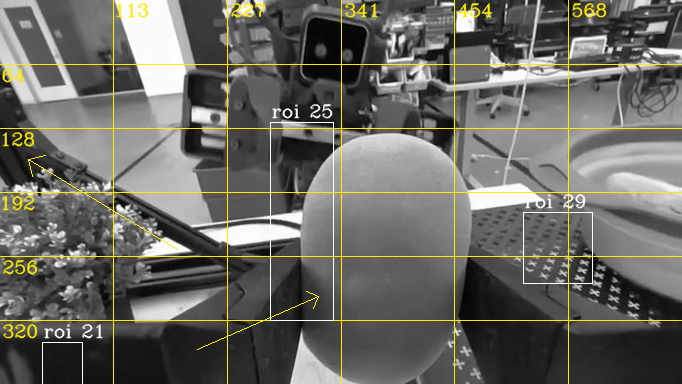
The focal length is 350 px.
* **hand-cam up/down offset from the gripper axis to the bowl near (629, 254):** Down: 64 millimetres.
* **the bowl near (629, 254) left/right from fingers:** Right: 186 millimetres.
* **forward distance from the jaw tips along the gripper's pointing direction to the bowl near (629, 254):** 108 millimetres.
